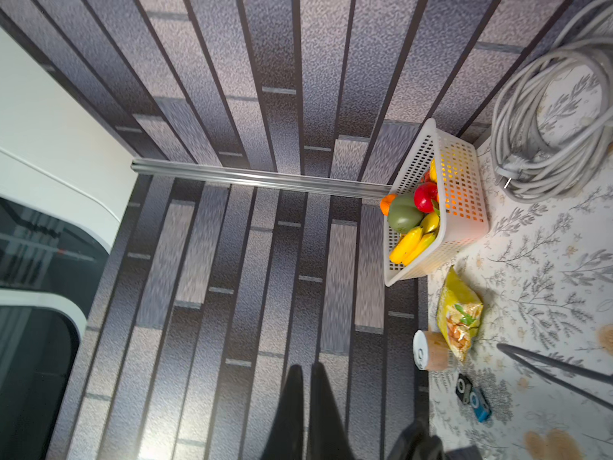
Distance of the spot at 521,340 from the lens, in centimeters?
37.7 centimeters
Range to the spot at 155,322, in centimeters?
73.0 centimeters
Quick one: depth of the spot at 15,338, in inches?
70.2 inches
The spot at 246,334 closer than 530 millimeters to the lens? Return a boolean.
false
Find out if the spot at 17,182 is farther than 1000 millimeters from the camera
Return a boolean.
true
